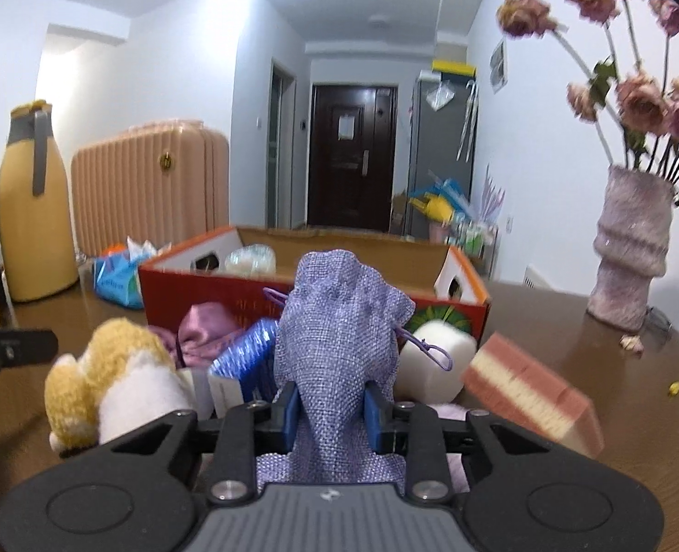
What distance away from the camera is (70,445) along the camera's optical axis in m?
0.148

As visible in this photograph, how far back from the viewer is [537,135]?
1.271 meters

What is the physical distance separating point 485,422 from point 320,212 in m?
4.869

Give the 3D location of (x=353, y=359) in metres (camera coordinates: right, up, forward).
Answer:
(0.006, -0.036, 0.145)

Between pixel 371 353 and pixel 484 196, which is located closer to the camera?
pixel 371 353

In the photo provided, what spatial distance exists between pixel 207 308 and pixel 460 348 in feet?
0.610

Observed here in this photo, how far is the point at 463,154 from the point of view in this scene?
2710 mm

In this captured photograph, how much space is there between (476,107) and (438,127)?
0.398 meters

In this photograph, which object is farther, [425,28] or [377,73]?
[377,73]

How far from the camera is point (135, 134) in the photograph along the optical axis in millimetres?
453

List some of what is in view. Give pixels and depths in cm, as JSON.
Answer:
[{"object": "lilac drawstring pouch", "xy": [338, 326], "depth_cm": 15.4}, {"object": "red cardboard box", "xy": [215, 290], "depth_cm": 28.7}]

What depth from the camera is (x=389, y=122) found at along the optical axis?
428.0 centimetres

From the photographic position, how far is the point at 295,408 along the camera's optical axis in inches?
4.86

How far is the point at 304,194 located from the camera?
185.22 inches

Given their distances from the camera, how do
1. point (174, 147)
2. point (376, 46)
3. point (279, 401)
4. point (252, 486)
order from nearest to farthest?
point (252, 486) → point (279, 401) → point (174, 147) → point (376, 46)

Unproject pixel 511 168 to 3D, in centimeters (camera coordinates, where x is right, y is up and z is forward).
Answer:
(95.1, 61.7, 167.1)

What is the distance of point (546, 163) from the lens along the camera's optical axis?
1193mm

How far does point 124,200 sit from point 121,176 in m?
0.042
